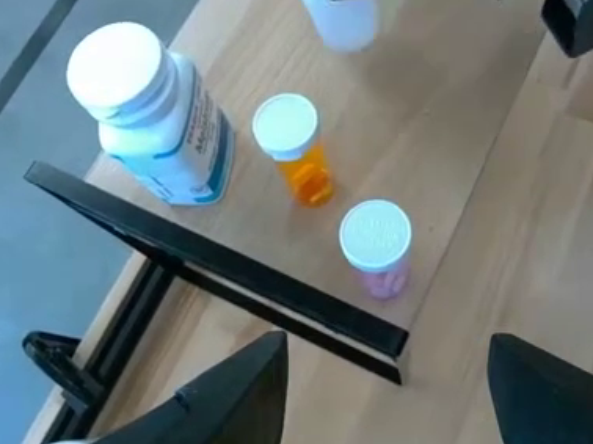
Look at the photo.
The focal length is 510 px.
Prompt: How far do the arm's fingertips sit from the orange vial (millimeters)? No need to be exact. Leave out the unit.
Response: 126

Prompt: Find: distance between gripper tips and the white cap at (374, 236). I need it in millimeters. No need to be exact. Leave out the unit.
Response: 82

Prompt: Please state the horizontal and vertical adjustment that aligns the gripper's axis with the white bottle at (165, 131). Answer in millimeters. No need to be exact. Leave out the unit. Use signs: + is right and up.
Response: (-86, 38)

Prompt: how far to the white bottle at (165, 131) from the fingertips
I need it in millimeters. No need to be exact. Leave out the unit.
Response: 149

